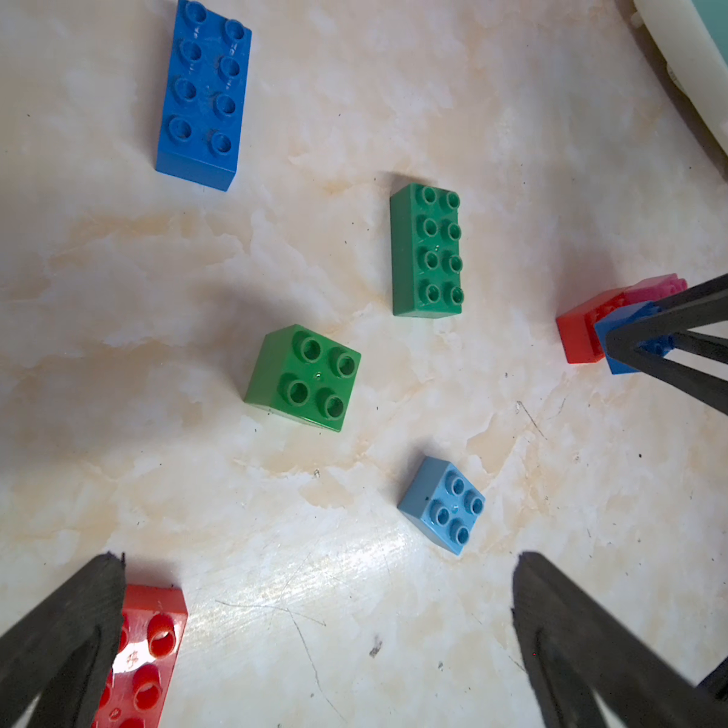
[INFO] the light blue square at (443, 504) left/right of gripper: Right.
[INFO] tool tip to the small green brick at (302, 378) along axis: 7.0 centimeters.
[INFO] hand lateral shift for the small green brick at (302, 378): Left: 0.3 centimeters.
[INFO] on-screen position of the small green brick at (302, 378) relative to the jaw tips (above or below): Above.
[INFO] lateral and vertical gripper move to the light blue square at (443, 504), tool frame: Right: 6.5 centimeters / down: 6.5 centimeters.
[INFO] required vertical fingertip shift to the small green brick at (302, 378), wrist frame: Up: 1.1 centimeters.
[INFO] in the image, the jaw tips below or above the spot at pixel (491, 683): Above.
